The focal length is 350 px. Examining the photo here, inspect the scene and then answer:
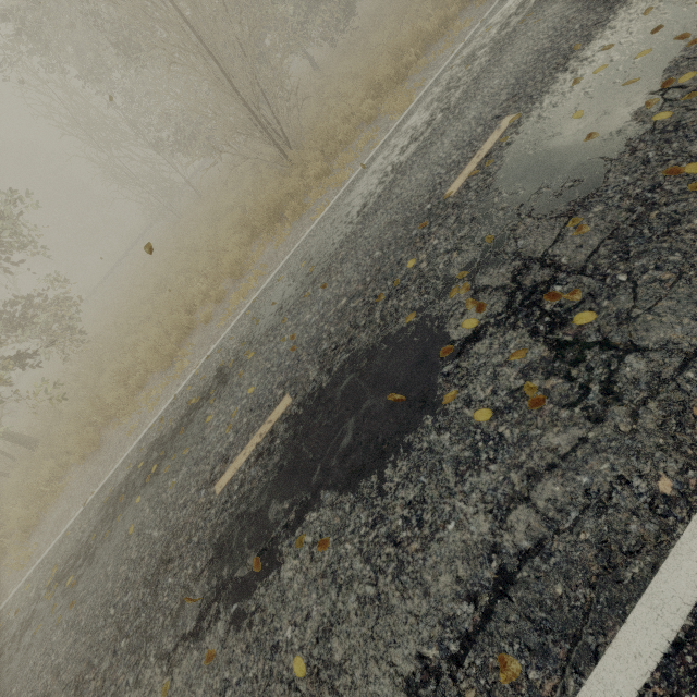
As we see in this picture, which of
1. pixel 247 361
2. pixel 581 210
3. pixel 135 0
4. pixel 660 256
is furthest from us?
pixel 135 0

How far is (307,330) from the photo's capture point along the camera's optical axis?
17.0 feet

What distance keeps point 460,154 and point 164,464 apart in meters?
6.73

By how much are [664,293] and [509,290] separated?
1120mm

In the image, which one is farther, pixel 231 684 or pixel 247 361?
pixel 247 361

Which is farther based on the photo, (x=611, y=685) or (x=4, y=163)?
(x=4, y=163)

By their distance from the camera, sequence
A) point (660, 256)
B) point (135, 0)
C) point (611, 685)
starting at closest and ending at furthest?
1. point (611, 685)
2. point (660, 256)
3. point (135, 0)

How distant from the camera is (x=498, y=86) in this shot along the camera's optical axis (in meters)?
5.64

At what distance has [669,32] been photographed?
12.7ft

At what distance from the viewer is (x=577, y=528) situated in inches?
84.0

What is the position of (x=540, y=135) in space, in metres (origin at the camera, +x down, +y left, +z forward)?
(-2.62, -2.36, 4.28)

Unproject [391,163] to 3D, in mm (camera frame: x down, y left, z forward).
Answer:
(-3553, -828, 6707)

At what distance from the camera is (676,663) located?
1.69 meters

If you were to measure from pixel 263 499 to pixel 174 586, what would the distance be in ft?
4.79

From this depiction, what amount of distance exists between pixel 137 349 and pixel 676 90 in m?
11.4

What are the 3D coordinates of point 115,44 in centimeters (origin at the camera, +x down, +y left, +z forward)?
(-1125, 859, 1288)

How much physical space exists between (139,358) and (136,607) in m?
7.28

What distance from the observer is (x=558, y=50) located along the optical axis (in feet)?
16.7

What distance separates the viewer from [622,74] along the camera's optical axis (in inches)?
157

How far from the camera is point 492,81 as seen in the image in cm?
587

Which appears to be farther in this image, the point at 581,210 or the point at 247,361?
the point at 247,361

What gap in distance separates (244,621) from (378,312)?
11.2 feet
